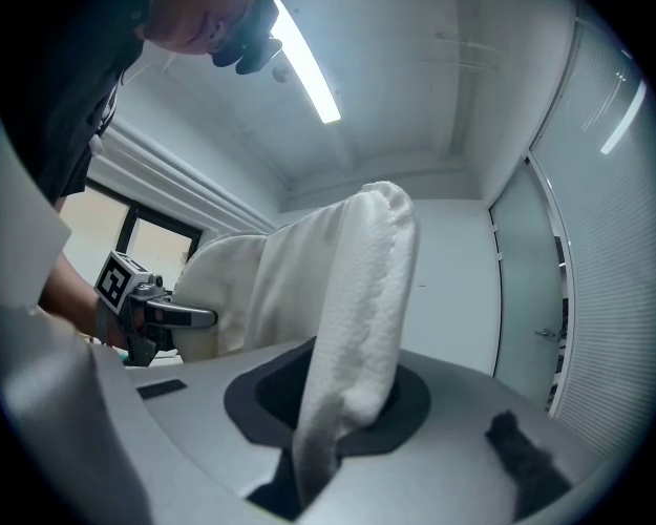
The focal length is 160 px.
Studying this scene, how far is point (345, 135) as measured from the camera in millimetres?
1953

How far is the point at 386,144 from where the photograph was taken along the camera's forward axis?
207.6 centimetres

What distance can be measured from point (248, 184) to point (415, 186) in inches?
99.73

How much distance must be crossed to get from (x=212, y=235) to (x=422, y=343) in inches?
115.06

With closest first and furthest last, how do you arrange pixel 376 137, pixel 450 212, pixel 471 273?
pixel 471 273
pixel 450 212
pixel 376 137

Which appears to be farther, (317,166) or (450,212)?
(317,166)

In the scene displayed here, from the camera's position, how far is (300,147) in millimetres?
2210

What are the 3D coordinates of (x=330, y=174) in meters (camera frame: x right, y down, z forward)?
(0.038, -1.589, 2.645)

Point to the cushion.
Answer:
[354,328]

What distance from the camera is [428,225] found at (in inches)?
68.41

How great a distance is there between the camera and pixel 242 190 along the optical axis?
2.072 metres

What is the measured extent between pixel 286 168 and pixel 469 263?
3213 mm

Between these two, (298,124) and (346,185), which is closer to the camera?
(298,124)

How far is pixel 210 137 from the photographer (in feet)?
4.773

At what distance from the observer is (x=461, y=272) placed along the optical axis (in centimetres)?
146.5

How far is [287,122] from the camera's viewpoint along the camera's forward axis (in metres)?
1.768

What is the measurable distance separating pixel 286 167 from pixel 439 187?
2.604m

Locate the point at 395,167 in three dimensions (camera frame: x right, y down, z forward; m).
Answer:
(1.082, -1.527, 2.203)
